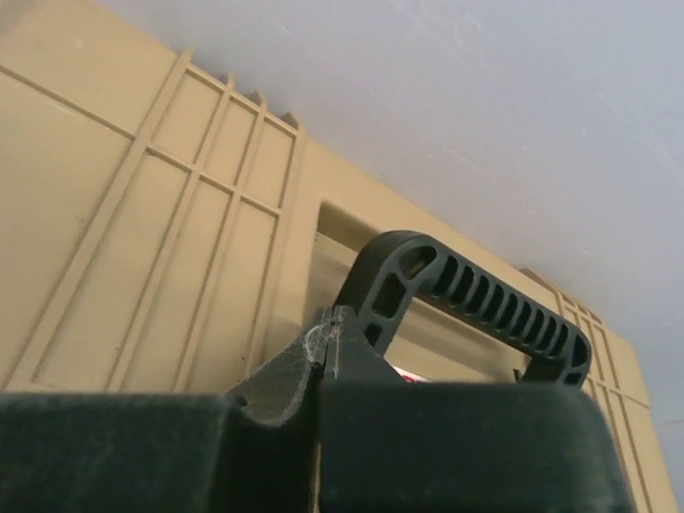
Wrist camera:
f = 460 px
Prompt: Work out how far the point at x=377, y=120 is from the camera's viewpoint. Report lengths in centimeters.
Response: 23.5 centimeters.

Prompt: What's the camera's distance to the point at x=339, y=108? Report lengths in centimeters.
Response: About 23.0 centimeters from the camera.

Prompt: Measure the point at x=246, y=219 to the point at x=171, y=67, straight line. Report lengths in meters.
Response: approx 0.067 meters

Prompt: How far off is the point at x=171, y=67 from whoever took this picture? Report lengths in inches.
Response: 7.0 inches or so.

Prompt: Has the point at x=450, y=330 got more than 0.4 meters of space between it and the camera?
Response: No.

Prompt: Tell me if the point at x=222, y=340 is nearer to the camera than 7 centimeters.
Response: No.

